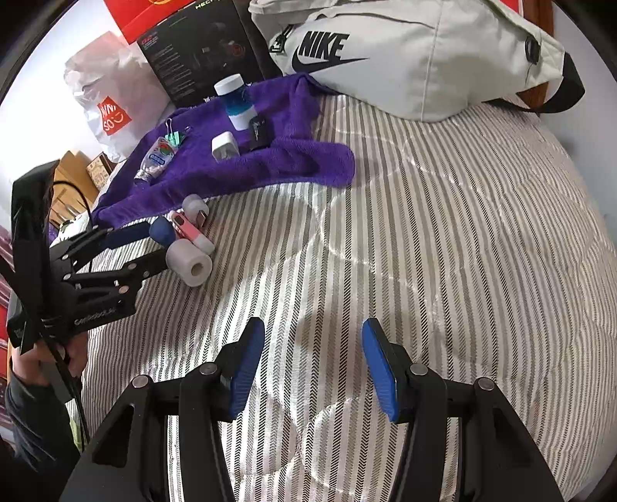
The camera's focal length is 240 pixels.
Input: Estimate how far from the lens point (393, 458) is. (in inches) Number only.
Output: 3.7
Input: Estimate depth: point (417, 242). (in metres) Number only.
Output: 0.150
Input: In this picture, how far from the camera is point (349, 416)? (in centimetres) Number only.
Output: 11.2
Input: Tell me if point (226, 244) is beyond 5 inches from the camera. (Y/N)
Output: Y
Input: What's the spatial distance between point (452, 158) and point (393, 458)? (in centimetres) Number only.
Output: 23.8
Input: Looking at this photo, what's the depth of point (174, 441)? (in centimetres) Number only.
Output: 11.9
